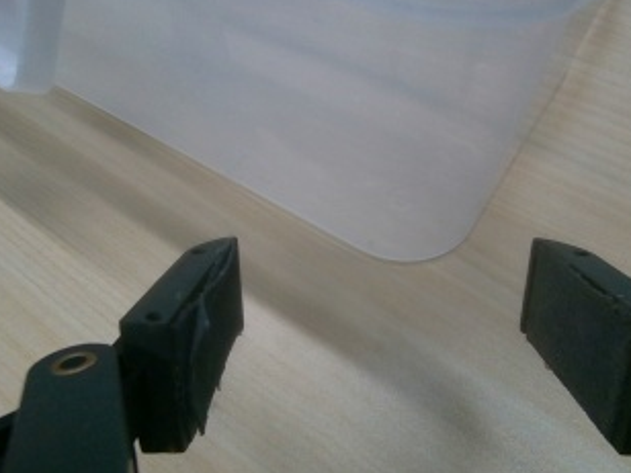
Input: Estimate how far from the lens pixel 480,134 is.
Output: ~18.5 centimeters
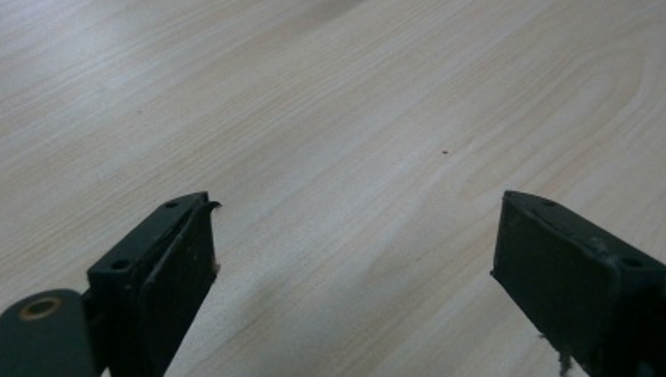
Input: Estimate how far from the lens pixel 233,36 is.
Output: ~18.2 centimeters
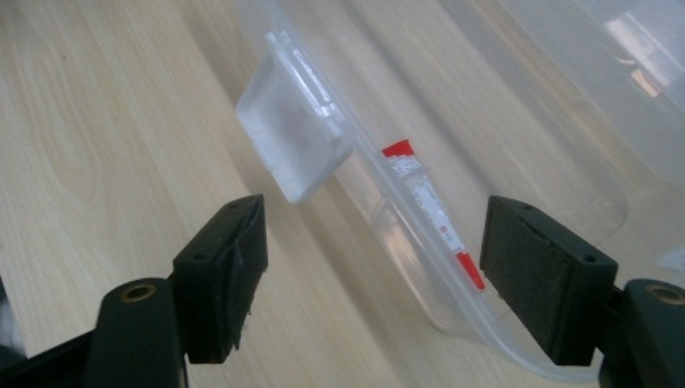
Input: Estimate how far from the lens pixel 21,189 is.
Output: ~23.3 centimeters
